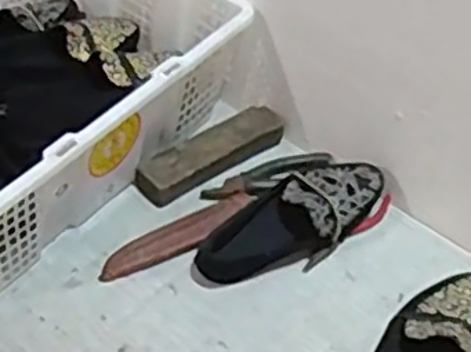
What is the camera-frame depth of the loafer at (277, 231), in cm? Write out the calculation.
Edge pixels: (209, 284), (375, 166)
Actual size parallel to the image plane ≈ 22.8 cm
Size in the image = √((375 − 209)² + (284 − 166)²) = 204 px
Focal length ≈ 790 px
Distance = focal length × actual size / size in the image = 790 × 22.8 / 204 = 88.3 cm
